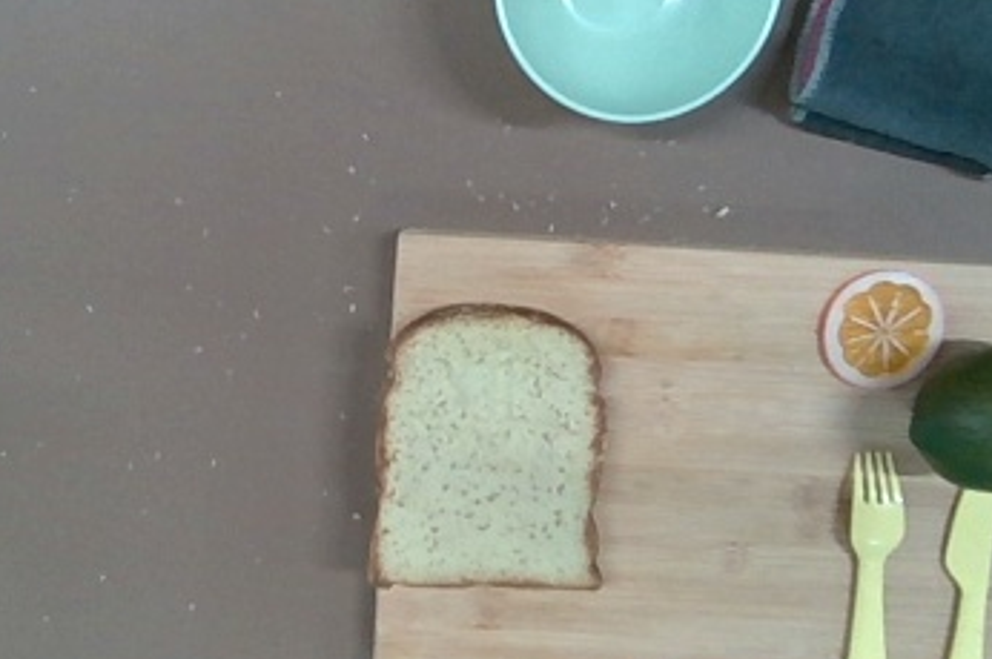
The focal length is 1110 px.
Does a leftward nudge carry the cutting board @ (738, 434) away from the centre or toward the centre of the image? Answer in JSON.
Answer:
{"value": "toward the centre"}
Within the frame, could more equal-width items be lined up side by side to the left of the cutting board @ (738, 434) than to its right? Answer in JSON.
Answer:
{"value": "yes"}
